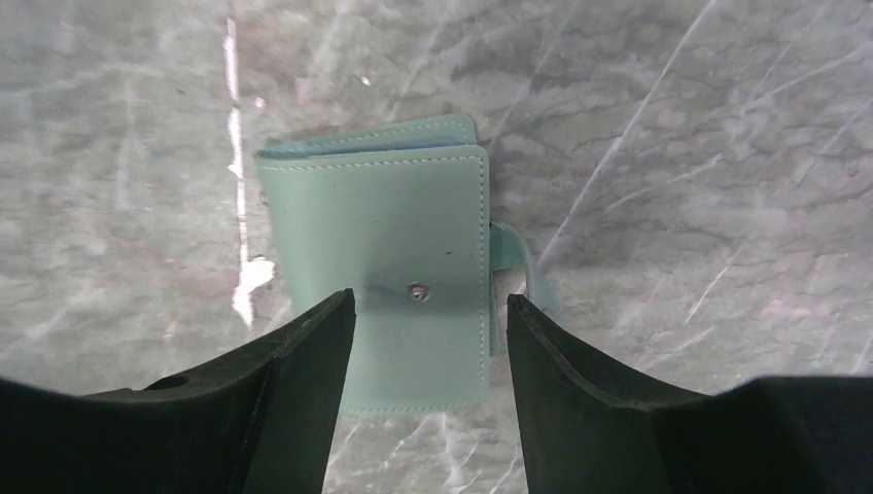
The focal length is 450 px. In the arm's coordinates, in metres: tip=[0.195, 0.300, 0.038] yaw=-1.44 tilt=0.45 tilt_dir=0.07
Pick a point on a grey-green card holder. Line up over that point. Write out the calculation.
Grey-green card holder: at (381, 226)
Going straight down, the gripper lands at: (427, 278)
Error right in the picture ~ -0.015 m
Error up in the picture ~ 0.020 m
Picture right, in the arm's axes = (cos(yaw), sin(yaw)) = (cos(-1.44), sin(-1.44)) = (0.130, -0.991)
Picture up, in the arm's axes = (-sin(yaw), cos(yaw)) = (0.991, 0.130)
Move = error right * picture right + error up * picture up = -0.015 * (0.130, -0.991) + 0.020 * (0.991, 0.130) = (0.018, 0.017) m
New position = tip + move = (0.195, 0.300) + (0.018, 0.017) = (0.213, 0.317) m
Length of the move = sqrt(0.018**2 + 0.017**2) = 0.025 m
Lined up already (within 0.02 m)? 0.025 >= 0.02, so no
